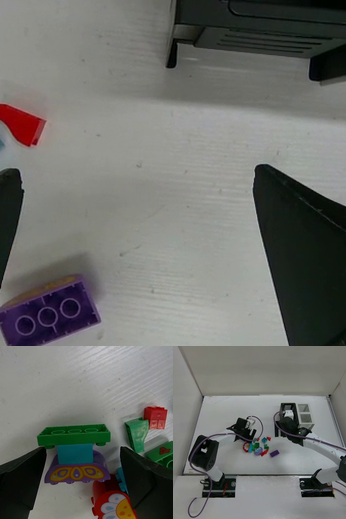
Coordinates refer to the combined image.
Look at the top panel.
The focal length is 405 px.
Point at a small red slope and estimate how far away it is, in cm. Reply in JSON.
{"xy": [18, 124], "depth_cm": 26.9}
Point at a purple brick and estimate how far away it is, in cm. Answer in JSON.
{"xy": [48, 315], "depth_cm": 26.3}
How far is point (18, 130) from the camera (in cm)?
26.9
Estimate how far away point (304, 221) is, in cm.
9.9
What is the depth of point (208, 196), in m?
0.281
